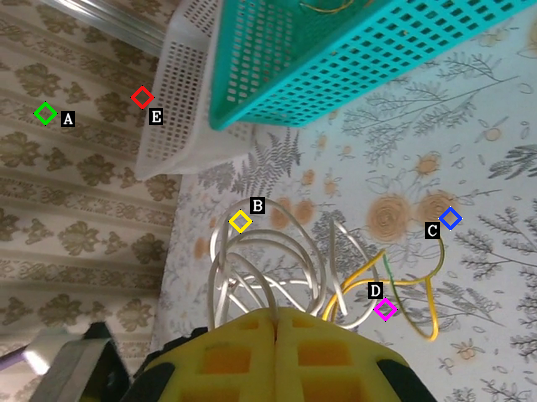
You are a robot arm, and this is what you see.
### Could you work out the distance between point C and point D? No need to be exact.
About 88 millimetres

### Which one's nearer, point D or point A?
Point D

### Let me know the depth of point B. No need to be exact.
About 468 millimetres

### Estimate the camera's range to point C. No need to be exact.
About 235 millimetres

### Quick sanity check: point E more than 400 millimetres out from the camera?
Yes

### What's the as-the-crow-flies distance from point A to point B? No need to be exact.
About 463 millimetres

